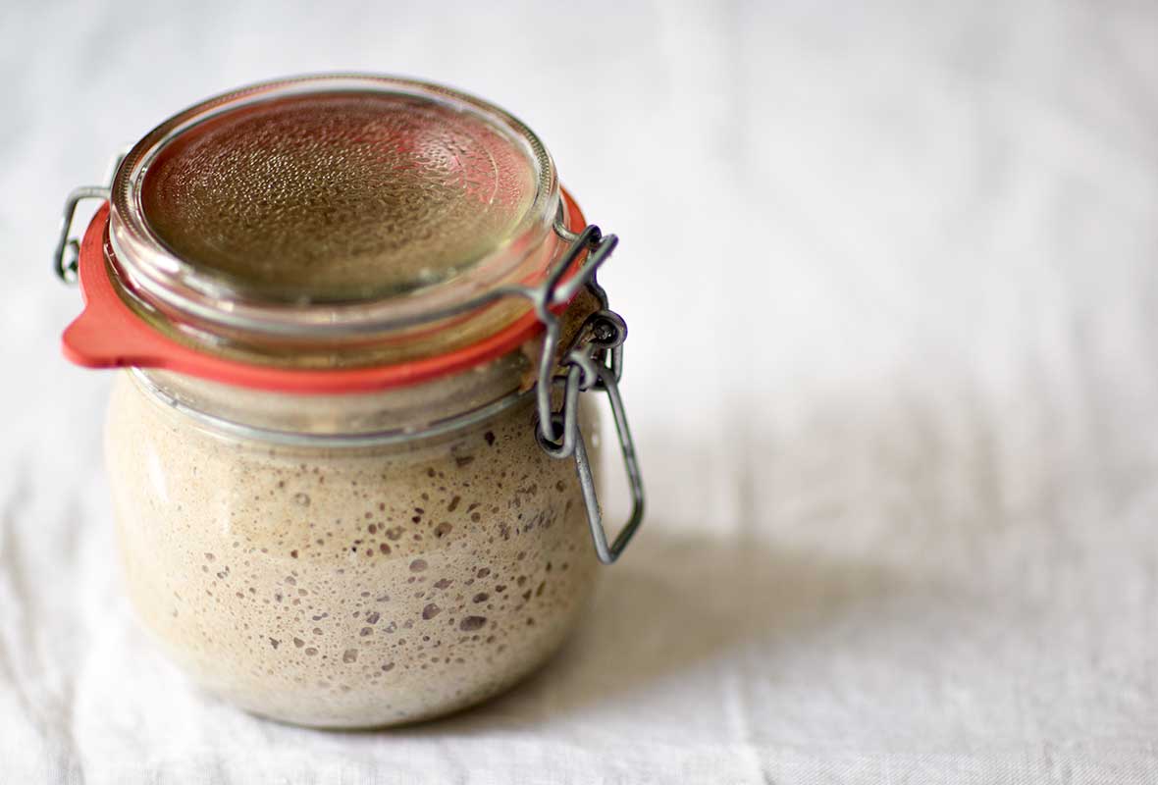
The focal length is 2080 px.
Query: Please estimate how far the jar body at [348, 563] lies from the glass jar at [352, 396]. In mm, please. Digits only.
Result: 38
Query: The point at [79, 643] or the metal wire clasp at [585, 377], which one's closer?
Result: metal wire clasp at [585, 377]
Query: Work out how far the jar lid at [333, 221] is from the camera's viewpoint. In mm, please. Digits only.
Result: 442
Query: Is the glass jar at [352, 396] nearer than 900 mm to the camera or not? True or false?
Result: true
Query: What depth would a depth sensor at the camera report for the jar body at [348, 563]? In mm, please. Digits only.
Result: 437
